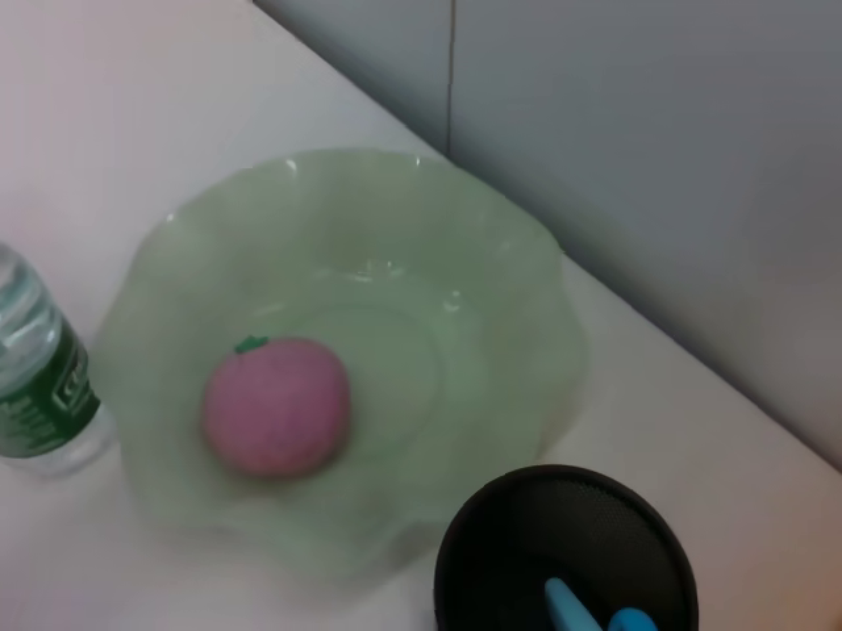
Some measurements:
- What does the fruit plate measure across? Round it. Use a full sentence.
- Edge to edge, the fruit plate spans 8 inches.
- Order the holder and the fruit plate by distance to the camera: which is closest? Use a full sentence.
- When the holder and the fruit plate are compared by distance to the camera, the closer is the holder.
- Distance from the fruit plate at (x=500, y=288) to the holder at (x=567, y=551)? Round it. Use a full sentence.
- The fruit plate lies at a distance from the holder of about 6 inches.
